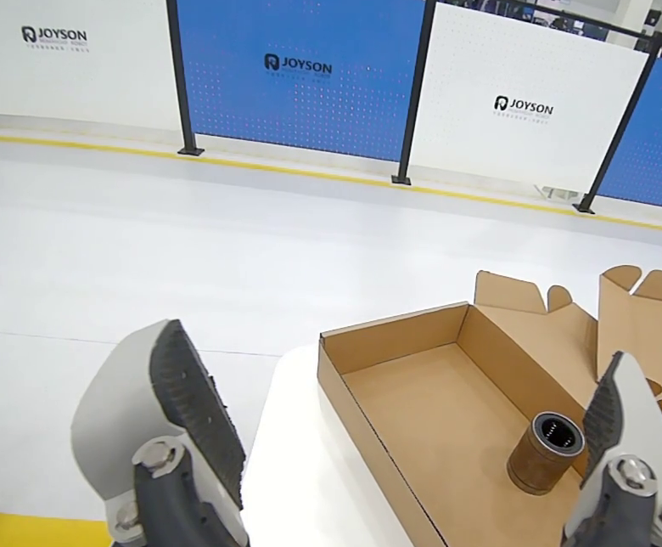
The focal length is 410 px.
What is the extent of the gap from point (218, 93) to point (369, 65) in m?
0.912

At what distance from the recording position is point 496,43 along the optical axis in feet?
7.812

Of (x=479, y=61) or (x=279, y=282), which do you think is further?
(x=479, y=61)

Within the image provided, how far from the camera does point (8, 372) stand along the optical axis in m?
1.277

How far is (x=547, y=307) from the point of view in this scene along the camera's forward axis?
0.613 meters

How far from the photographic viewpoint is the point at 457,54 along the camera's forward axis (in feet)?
8.005

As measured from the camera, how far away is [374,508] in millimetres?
331

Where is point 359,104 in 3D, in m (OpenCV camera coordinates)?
(0.181, -1.030, 2.639)

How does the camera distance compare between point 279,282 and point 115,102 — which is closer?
point 279,282

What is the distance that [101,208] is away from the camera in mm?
2126

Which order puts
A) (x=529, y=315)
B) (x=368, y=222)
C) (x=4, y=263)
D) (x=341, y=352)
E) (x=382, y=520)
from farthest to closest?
(x=368, y=222), (x=4, y=263), (x=529, y=315), (x=341, y=352), (x=382, y=520)

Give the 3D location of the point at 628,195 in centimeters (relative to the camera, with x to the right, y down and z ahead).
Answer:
(213.8, -59.1, 270.2)

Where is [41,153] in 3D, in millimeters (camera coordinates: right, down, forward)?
(-1616, -664, 2565)

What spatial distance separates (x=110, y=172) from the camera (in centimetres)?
244.0

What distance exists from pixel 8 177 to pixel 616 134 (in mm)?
3529

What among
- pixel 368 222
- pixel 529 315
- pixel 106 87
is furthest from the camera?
pixel 106 87

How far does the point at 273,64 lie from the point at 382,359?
8.146ft

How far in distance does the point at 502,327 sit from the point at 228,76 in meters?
2.584

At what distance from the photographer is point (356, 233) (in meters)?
2.169

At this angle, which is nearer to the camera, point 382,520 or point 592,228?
point 382,520

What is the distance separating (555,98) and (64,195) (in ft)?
9.150

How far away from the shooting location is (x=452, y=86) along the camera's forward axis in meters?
2.533

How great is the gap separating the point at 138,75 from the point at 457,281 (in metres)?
2.194
